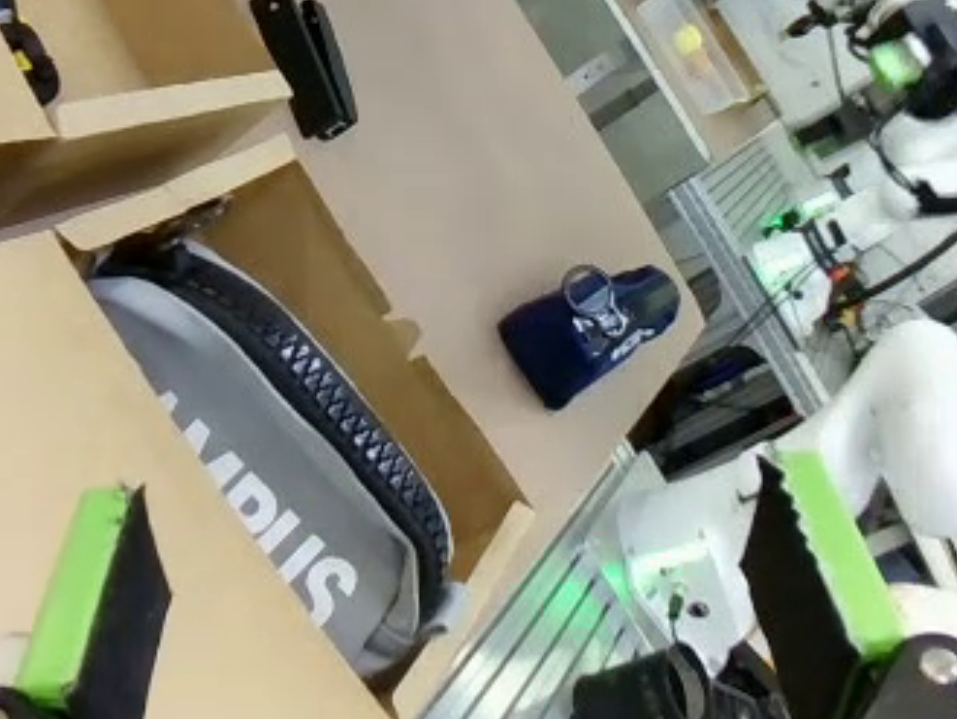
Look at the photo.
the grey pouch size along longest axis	20.1 centimeters.
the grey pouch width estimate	6.5 centimeters.
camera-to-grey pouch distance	39.9 centimeters.
